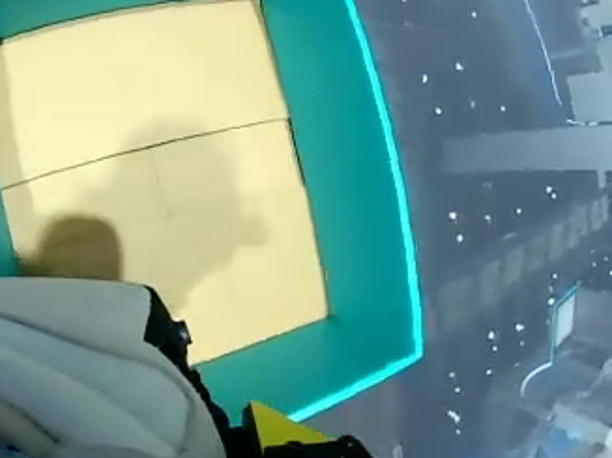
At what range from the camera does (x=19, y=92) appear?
26.8cm

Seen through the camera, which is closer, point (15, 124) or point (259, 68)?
point (15, 124)

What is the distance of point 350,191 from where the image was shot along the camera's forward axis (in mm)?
336

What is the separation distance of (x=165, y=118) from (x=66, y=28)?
13.3cm

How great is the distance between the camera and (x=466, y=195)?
53.6cm

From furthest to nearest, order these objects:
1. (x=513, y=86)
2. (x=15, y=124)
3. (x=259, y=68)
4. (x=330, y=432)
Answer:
(x=513, y=86) → (x=330, y=432) → (x=259, y=68) → (x=15, y=124)

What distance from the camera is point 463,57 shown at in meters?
0.53

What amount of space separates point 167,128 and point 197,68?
0.220 feet

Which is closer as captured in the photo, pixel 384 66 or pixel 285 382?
pixel 285 382

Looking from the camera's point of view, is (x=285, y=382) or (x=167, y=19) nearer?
(x=285, y=382)

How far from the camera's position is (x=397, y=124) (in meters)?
0.47

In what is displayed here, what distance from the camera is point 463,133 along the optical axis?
20.87 inches

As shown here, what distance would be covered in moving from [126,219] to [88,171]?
2.17 inches

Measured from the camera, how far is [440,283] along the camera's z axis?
0.52m

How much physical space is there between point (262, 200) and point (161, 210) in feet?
0.32

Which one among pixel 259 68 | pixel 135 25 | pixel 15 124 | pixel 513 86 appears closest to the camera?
pixel 15 124

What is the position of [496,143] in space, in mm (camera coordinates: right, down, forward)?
(309, -138, 572)

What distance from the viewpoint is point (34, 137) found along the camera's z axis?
0.28 metres

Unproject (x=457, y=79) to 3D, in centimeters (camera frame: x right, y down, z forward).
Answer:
(23.0, -21.7, 52.5)

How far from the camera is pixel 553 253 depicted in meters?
0.69

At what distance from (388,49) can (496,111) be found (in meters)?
0.23

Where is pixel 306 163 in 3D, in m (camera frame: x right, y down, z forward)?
(0.001, -0.064, 0.386)

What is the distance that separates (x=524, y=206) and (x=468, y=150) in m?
0.18
